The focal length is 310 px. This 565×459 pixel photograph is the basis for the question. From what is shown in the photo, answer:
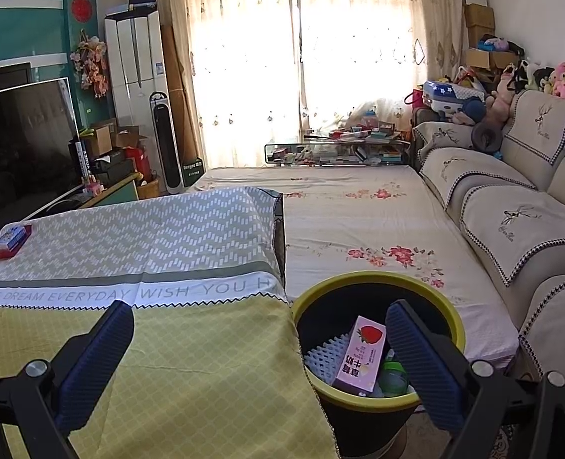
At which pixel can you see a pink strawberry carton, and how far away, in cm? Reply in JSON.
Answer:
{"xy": [362, 354], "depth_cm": 35.3}

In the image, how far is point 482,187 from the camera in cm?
124.1

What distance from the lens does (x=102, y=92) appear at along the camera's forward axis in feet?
6.984

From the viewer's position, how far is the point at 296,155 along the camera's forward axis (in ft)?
8.762

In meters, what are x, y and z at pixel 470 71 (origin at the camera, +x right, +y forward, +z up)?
(1.690, 2.068, 1.355)

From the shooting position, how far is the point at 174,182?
2.609 metres

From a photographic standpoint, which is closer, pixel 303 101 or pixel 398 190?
pixel 398 190

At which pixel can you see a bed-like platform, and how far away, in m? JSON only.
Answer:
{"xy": [362, 217], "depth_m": 1.674}

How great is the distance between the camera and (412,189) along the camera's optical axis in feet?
6.472

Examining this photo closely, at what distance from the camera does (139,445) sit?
186 millimetres

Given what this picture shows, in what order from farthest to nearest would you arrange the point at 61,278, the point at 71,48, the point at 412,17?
the point at 412,17 → the point at 71,48 → the point at 61,278

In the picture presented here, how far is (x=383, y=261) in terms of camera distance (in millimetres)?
1286

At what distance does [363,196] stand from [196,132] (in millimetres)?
1848

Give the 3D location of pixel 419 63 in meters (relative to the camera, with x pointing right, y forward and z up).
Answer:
(1.307, 2.361, 1.522)

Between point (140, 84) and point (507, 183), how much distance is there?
2.857m

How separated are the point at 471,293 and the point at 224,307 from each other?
106.7 cm

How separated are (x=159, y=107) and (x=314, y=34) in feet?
5.024

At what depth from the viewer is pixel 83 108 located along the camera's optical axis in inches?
81.43

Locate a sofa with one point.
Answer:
(562, 202)

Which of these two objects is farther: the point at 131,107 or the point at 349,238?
the point at 131,107
